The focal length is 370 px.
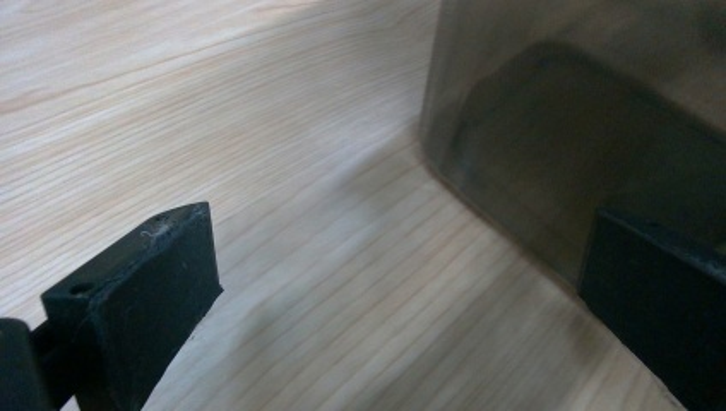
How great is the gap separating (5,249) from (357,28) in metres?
0.166

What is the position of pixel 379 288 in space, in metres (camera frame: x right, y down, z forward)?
(0.005, 0.027, 0.122)

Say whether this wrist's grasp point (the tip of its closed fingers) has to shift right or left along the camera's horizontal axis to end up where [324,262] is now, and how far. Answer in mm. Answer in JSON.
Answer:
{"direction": "left", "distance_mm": 23}

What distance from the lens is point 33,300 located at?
0.362 ft

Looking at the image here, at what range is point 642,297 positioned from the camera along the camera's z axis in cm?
7.4

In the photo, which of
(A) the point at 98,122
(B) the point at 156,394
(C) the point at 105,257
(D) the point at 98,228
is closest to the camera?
(C) the point at 105,257

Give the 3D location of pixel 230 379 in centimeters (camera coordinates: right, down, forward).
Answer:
(-3.8, 4.9, 10.5)

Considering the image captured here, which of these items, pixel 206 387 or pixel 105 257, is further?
pixel 206 387

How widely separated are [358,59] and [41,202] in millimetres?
136

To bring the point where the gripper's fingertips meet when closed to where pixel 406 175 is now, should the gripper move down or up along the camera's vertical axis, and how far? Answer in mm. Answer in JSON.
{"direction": "up", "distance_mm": 19}

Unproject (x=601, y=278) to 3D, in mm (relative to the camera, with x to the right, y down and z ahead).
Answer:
(54, 16, 83)

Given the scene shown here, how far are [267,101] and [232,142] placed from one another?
25 millimetres

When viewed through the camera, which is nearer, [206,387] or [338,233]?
[206,387]

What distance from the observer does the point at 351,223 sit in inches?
5.23

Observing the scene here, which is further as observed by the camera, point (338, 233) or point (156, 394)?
point (338, 233)

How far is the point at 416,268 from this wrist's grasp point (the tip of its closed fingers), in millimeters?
21

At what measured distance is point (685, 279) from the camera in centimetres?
6.5

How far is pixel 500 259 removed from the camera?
0.131m

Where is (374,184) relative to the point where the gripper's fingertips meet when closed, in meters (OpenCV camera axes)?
(-0.005, -0.016, 0.028)

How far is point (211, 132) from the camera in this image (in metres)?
0.146

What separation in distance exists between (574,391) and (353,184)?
0.098 meters

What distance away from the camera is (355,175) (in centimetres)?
14.3

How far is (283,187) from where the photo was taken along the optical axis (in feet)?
0.451

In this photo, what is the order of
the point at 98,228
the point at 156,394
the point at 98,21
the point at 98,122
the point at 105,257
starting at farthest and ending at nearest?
1. the point at 98,21
2. the point at 98,122
3. the point at 98,228
4. the point at 156,394
5. the point at 105,257

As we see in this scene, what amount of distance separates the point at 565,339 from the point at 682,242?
0.204ft

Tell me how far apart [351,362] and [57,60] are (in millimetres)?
174

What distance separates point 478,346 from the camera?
11.6 cm
